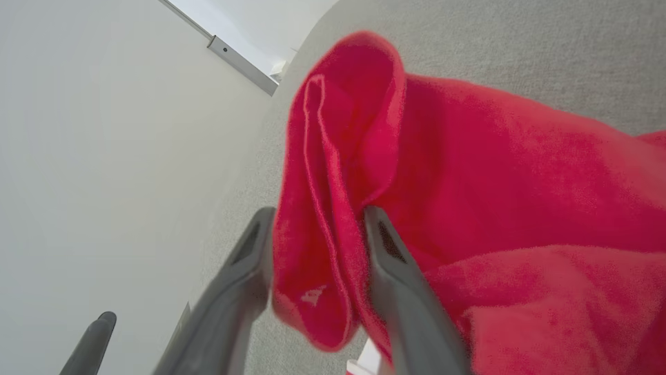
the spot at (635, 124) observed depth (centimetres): 12.7
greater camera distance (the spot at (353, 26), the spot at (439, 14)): spot at (353, 26)
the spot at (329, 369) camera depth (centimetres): 18.2
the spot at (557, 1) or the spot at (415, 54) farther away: spot at (415, 54)
